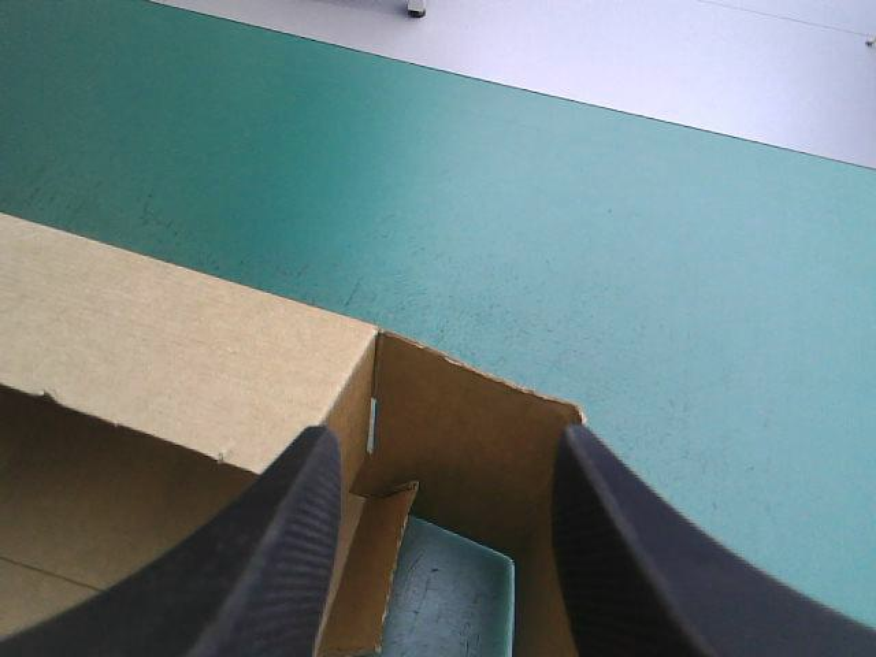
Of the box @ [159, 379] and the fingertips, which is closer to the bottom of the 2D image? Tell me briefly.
The fingertips are nearer the bottom of the 2D image than the box @ [159, 379].
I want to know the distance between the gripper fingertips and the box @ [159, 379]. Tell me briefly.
Around 20.2 centimetres to the box.
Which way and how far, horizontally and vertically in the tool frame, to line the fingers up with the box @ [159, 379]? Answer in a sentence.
The gripper should go 11.8 centimetres to the left and 6.0 centimetres down.
